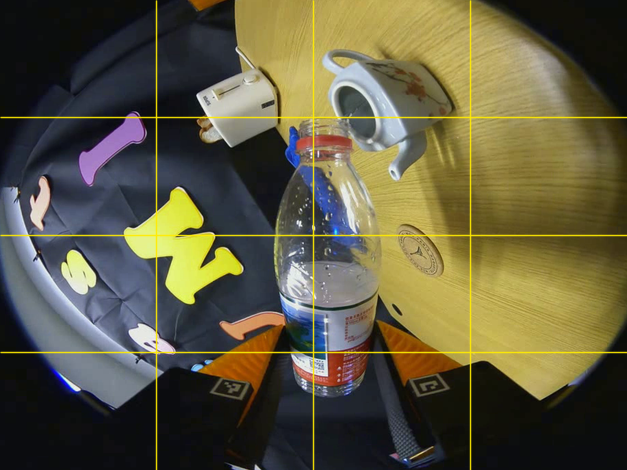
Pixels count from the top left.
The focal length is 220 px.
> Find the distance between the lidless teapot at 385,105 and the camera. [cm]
8.9
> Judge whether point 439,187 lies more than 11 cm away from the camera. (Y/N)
Y
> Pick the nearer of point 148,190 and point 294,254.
point 294,254
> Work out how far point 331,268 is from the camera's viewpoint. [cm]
10.0
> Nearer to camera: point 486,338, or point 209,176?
point 486,338
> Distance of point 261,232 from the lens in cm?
66.0
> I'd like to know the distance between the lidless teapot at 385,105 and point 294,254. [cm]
9.7
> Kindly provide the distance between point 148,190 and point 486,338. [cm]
97.7
